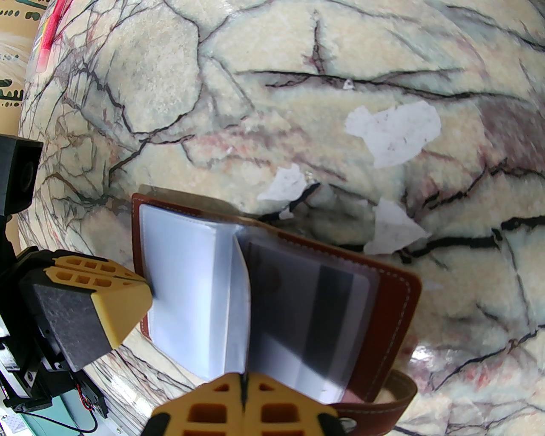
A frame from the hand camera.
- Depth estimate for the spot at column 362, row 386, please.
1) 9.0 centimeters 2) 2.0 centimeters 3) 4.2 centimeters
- 1
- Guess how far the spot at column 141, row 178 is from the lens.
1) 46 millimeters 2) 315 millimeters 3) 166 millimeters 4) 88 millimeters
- 3
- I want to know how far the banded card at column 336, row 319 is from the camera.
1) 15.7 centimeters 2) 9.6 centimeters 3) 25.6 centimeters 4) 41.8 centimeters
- 2
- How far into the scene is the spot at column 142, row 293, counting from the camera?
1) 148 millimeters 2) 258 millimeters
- 1
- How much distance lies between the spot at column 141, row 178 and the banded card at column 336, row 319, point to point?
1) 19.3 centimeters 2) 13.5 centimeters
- 2
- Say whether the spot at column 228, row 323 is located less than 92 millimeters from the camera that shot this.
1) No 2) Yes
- 1
